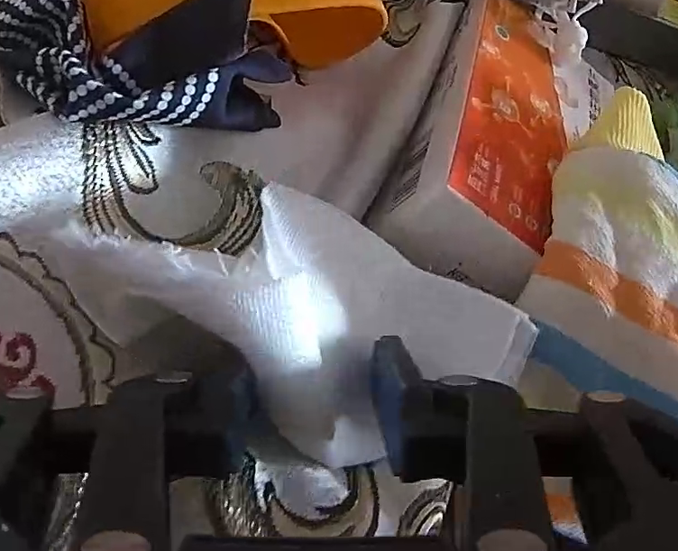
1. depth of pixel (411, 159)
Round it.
0.20 metres
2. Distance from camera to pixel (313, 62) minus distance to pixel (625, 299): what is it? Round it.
0.05 metres
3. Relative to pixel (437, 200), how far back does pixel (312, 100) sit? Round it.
0.04 metres
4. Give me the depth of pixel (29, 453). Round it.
0.08 metres
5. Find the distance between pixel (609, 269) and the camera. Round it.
0.17 metres
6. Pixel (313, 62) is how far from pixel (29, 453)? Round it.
0.18 metres
